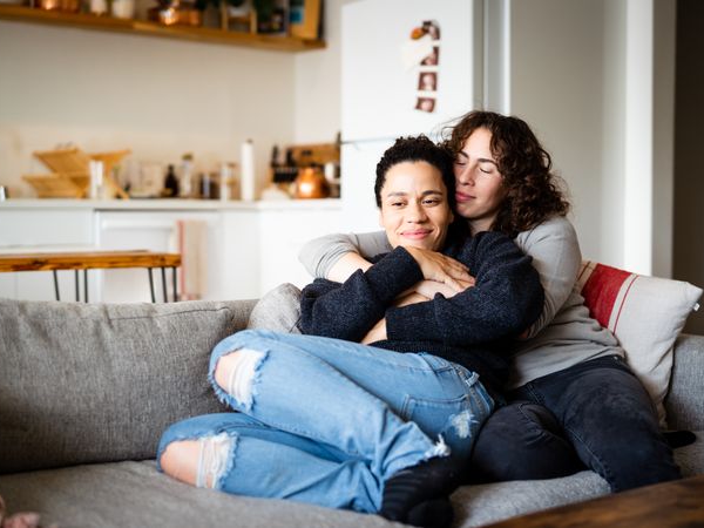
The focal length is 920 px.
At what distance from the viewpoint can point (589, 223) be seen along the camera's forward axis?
14.4 feet

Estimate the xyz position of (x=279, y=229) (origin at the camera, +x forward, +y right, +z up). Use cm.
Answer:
(558, -44, 21)

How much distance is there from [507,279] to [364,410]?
489 mm

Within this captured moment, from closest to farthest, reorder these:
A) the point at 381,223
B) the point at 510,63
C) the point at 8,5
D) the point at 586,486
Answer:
the point at 586,486 → the point at 381,223 → the point at 510,63 → the point at 8,5

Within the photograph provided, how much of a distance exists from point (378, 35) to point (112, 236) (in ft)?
5.95

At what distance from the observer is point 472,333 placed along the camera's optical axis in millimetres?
1965

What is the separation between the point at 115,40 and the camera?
563cm

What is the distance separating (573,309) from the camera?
235cm

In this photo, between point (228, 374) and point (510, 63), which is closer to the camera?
point (228, 374)

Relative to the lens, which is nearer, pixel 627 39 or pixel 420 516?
pixel 420 516

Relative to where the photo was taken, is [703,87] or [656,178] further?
[703,87]

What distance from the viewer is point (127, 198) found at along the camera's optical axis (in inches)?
206

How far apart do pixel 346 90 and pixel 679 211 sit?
7.31 feet

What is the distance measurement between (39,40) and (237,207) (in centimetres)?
150

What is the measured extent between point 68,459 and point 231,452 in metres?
0.41

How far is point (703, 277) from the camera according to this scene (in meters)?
5.49

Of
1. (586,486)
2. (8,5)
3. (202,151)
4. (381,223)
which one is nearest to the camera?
(586,486)

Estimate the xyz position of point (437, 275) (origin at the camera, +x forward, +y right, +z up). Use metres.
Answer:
(2.09, 0.19, -0.03)

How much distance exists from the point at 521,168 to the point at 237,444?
1.01 meters

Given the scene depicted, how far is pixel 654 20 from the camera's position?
431cm

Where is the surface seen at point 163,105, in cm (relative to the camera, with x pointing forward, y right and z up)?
(585, -120, 101)

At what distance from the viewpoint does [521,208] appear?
2.24 meters

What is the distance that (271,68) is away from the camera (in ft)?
20.6
